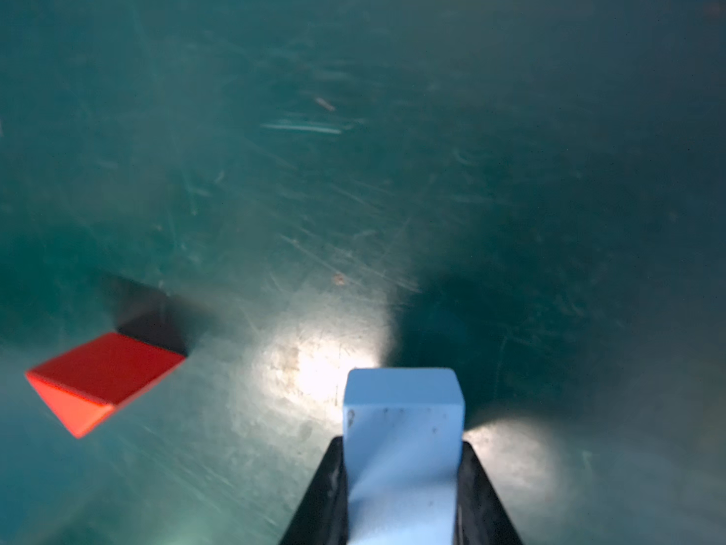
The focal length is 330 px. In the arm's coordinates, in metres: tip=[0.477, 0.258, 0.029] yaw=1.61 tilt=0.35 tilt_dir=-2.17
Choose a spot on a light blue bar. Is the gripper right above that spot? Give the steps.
Light blue bar: pixel (402, 405)
Where the gripper would land: (400, 476)
Offset right in the picture: about 0.002 m
Offset up in the picture: about 0.028 m
Picture right, in the arm's axes = (cos(yaw), sin(yaw)) = (cos(1.61), sin(1.61)) = (-0.039, 0.999)
Picture up, in the arm's axes = (-sin(yaw), cos(yaw)) = (-0.999, -0.039)
Move = offset right * picture right + offset up * picture up = 0.002 * (-0.039, 0.999) + 0.028 * (-0.999, -0.039) = (-0.028, 0.001) m
Goal = tip + move = (0.477, 0.258) + (-0.028, 0.001) = (0.449, 0.259) m
Distance to move = sqrt((-0.028)^2 + 0.001^2) = 0.028 m
Lined up (within 0.02 m)? 0.028 >= 0.02, so no
